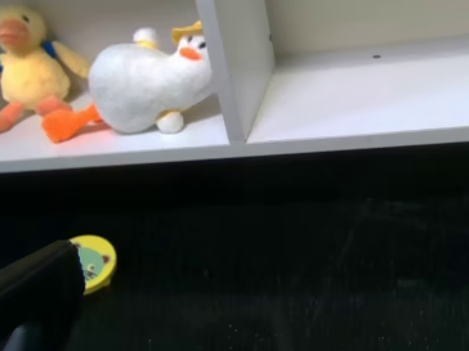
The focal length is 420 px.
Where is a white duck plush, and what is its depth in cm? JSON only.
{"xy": [148, 82], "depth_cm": 34.3}
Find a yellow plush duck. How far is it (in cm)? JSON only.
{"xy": [28, 67], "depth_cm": 42.6}
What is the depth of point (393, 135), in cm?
30.5
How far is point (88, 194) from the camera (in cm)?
46.0
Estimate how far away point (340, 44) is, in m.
0.49
